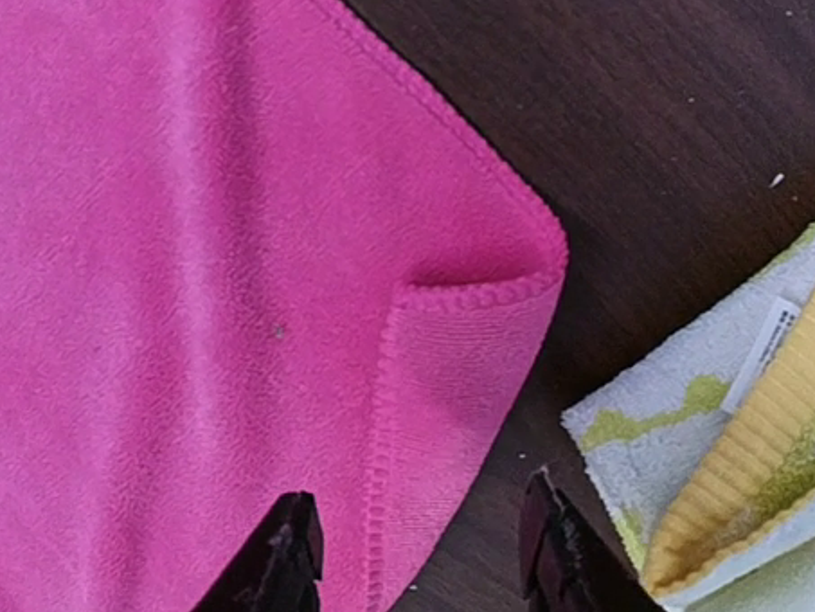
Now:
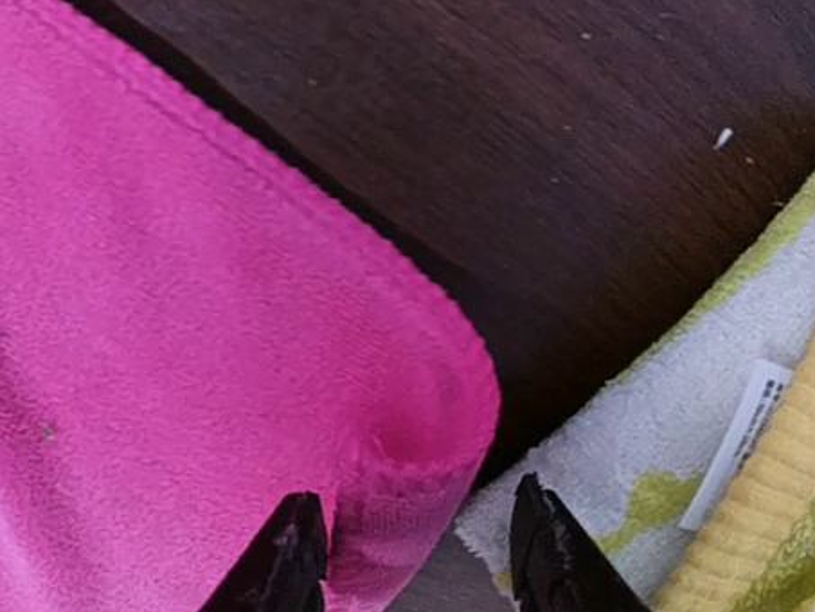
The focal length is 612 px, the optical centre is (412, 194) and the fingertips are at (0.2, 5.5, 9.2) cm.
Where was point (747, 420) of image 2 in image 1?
[768, 336]
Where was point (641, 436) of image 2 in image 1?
[696, 352]
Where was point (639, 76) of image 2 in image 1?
[723, 131]
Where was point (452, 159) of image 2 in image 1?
[601, 169]
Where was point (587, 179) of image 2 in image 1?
[684, 194]
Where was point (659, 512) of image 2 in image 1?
[706, 400]
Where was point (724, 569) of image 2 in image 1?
[751, 448]
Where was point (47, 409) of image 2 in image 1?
[283, 313]
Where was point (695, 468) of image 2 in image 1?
[733, 372]
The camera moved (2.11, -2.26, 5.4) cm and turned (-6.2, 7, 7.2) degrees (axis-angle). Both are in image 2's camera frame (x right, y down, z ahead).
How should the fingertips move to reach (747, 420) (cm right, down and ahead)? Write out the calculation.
Same point in image 1: (768, 336)
Lens distortion: too large to triangulate
Depth by eye ≈ 8.4 cm
Right of the camera ≈ 5.4 cm
Down from the camera ≈ 3.6 cm
Offset = (right, down, depth) - fingertips = (5.4, 3.6, 8.4) - (0.2, 5.5, 9.2) = (5.2, -1.9, -0.8) cm
Between the fingers? no
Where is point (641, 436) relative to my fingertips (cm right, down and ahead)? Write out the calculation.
Same point in image 1: (696, 352)
Lens distortion: large, but it has little effect on this depth
Corrected for the turn = (696, 352) rotated by (6.2, -7, -7.2) degrees = (618, 248)
Disparity in y = 248 - 436 = -188 px
Pixels from centre = 248 - 194 = 54 px
Depth = (focal length × move down - pixels from centre × move ahead) / disparity = (612 × (-2.26) - 54 × 5.4) / (-188) = (-1383.12 - 291.6) / (-188) = -1674.72 / (-188) = 8.9 cm
Right of the camera ≈ 3.7 cm
Down from the camera ≈ 3.9 cm
Offset = (right, down, depth) - fingertips = (3.7, 3.9, 8.9) - (0.2, 5.5, 9.2) = (3.5, -1.6, -0.3) cm
Between the fingers? maybe
